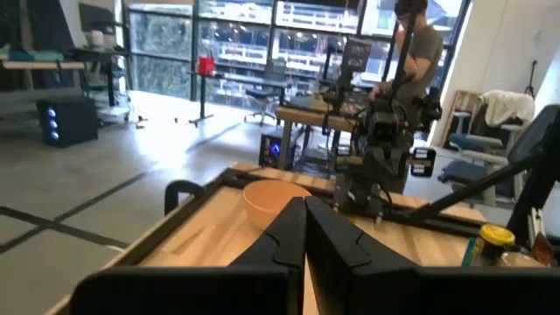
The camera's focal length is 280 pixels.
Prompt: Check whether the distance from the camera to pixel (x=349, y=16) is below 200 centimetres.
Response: nope

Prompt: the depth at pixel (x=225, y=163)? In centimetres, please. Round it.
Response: 327

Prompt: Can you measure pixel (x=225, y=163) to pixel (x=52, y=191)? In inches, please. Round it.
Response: 62

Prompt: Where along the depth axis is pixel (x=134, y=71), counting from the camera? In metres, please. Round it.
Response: 5.26

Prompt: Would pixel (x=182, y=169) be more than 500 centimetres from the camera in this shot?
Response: nope

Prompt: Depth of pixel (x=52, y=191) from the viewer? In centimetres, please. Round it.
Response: 228

